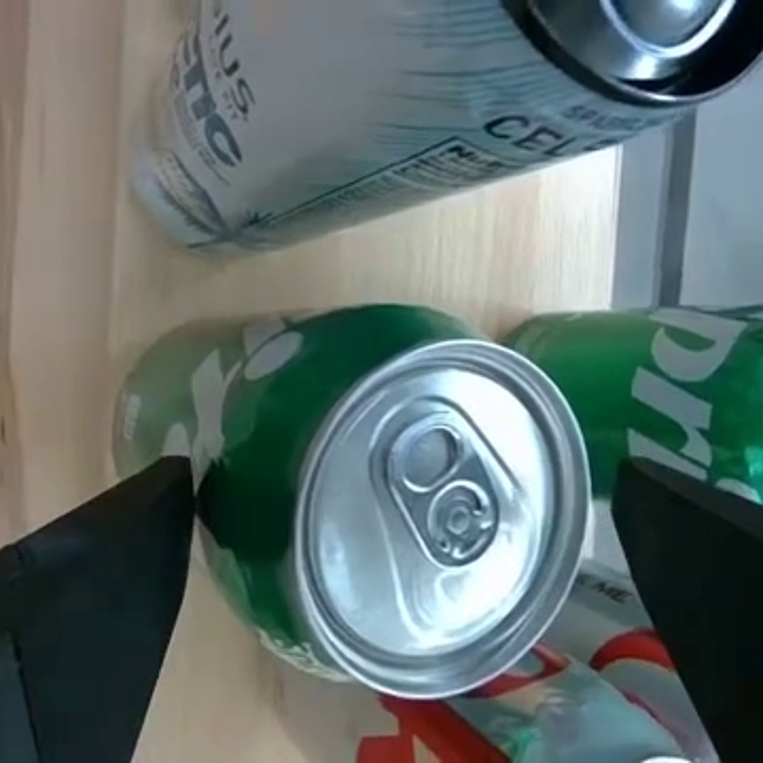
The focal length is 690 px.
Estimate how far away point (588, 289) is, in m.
0.28
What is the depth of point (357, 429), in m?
0.10
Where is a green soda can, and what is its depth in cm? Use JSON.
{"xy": [378, 437], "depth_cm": 9.8}
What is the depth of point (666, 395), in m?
0.18
